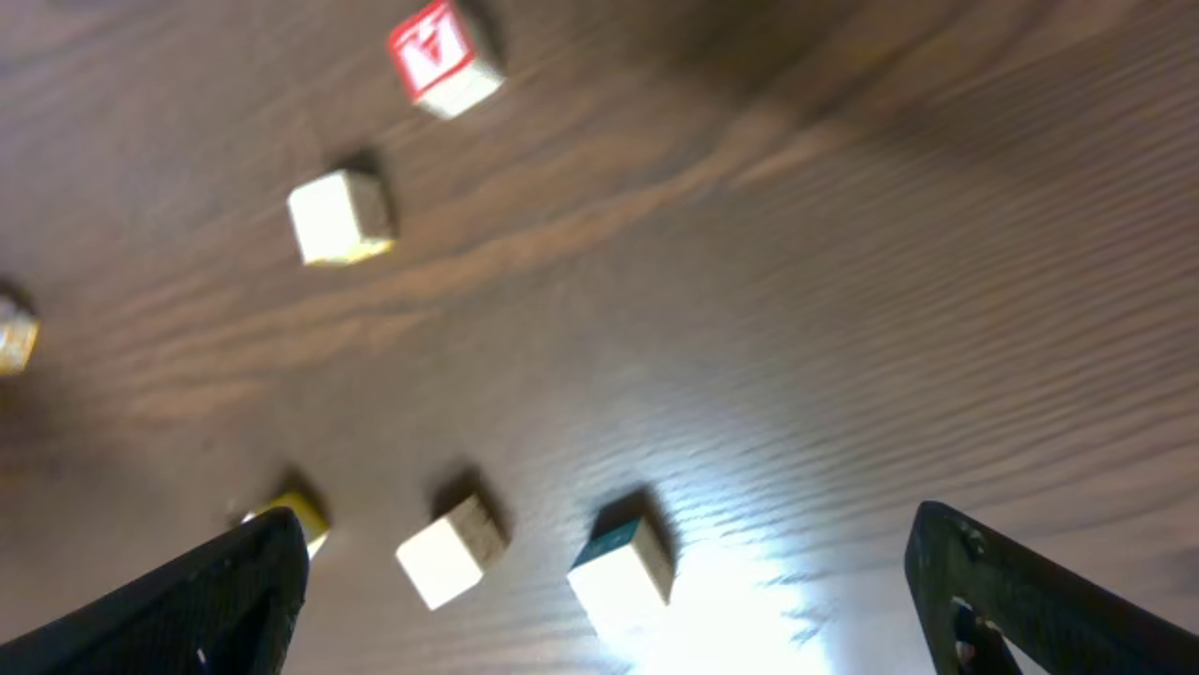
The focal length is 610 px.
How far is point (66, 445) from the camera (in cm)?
35.6
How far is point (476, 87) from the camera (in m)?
0.256
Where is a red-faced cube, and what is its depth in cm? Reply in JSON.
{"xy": [439, 45], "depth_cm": 23.8}
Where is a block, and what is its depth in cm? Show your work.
Pixel: (452, 552)
Edges: (413, 582), (495, 525)
Span in pixels = √((495 - 413)² + (582 - 525)²) = 100 px
True span ≈ 4.2 cm
Depth = focal length × true span / span in pixels = 610 × 4.2 / 100 = 25.6 cm
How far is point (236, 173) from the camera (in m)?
0.306
